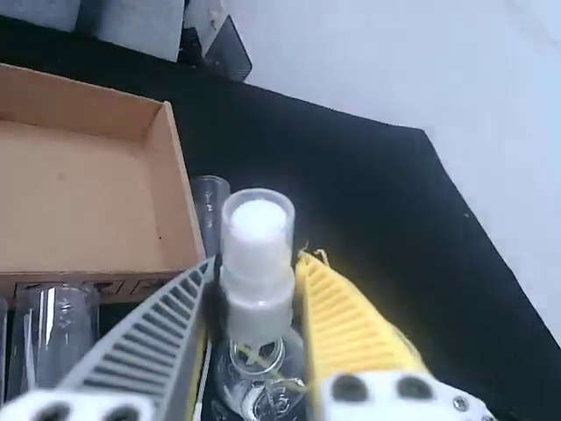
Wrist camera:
distance from camera to the bare bottle located at column 209, row 198, in cm? Leave out the unit.
37.0
Which one's nearer, the spot at pixel column 114, row 12 or the cardboard box located at column 180, row 174?
cardboard box located at column 180, row 174
So is the spot at pixel column 266, row 277 further from the camera than 5cm, would you say? (yes/no)
Yes.
How far does the camera sit from the spot at pixel column 397, row 89, in cm? Leave out the unit.
80.0
Could you estimate how far the spot at pixel column 44, row 167 is from the camera, in cm? Leave out the unit.
30.4
what is distance between the spot at pixel column 305, row 288 and the bare bottle located at column 209, row 198
Measure in cm. Leave out the unit.
26.4
Using depth, how far is the cardboard box located at column 180, row 174 from the spot at pixel column 157, row 116, in cm? Leave out the unit.
7.3
